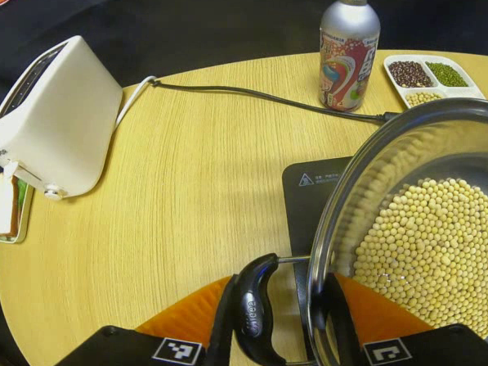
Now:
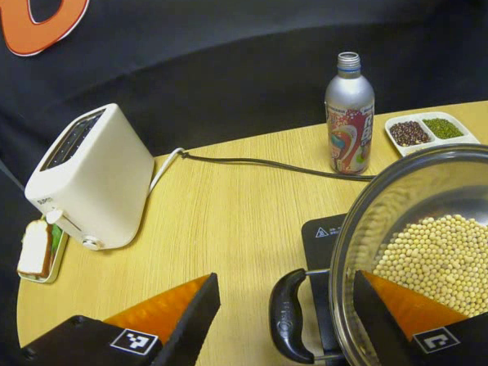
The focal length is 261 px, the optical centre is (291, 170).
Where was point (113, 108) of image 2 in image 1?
[75, 41]
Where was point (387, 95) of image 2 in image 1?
[389, 30]
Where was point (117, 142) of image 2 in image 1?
[78, 79]
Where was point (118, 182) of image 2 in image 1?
[80, 122]
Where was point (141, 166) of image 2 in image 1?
[106, 100]
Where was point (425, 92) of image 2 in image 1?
[431, 35]
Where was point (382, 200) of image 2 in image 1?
[385, 155]
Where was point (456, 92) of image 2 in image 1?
[463, 42]
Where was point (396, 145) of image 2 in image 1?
[394, 84]
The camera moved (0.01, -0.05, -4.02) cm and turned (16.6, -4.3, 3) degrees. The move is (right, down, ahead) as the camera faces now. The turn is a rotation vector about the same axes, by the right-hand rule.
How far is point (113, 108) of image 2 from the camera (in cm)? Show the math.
Same point in image 1: (75, 41)
Lens distortion: too large to triangulate
Estimated depth ~ 31.6 cm
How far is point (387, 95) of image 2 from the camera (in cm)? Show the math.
Same point in image 1: (389, 30)
Lens distortion: too large to triangulate
Estimated depth ~ 50.7 cm
